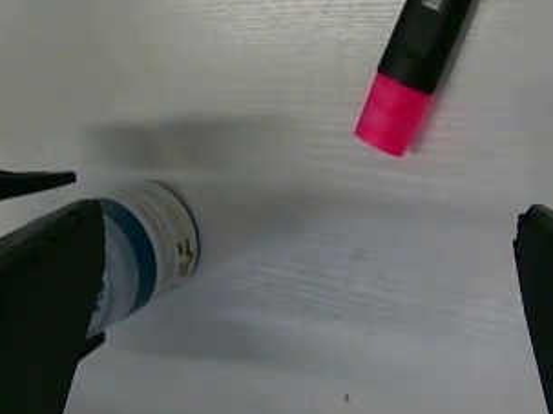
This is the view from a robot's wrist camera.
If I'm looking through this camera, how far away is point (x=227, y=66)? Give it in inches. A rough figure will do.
14 in
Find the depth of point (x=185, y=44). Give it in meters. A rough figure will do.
0.37 m
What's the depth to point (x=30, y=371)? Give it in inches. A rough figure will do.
5 in
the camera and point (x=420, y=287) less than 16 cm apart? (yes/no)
no
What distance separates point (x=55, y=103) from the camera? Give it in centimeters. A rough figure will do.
43 cm
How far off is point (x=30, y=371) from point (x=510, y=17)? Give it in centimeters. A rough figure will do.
24 cm
